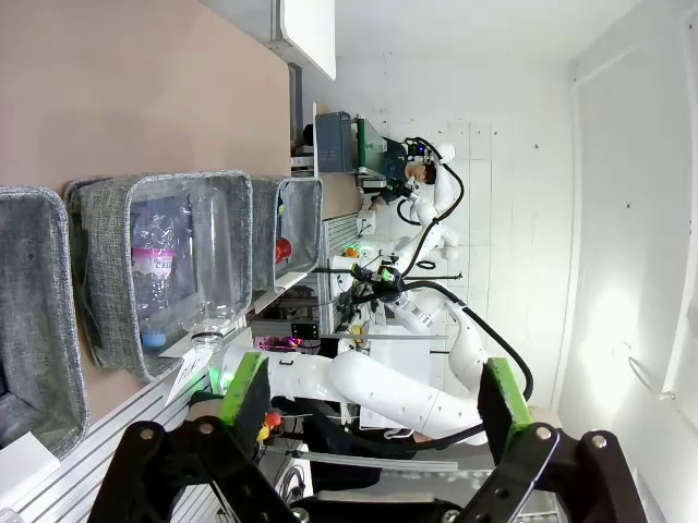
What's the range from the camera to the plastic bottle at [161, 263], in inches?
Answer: 21.3 inches
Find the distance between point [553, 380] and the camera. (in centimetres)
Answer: 418.5 centimetres
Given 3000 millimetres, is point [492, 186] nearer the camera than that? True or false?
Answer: false
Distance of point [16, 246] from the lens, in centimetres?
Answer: 26.0 centimetres
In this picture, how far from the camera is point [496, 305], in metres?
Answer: 4.101 metres
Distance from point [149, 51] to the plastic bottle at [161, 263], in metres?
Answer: 0.338 metres
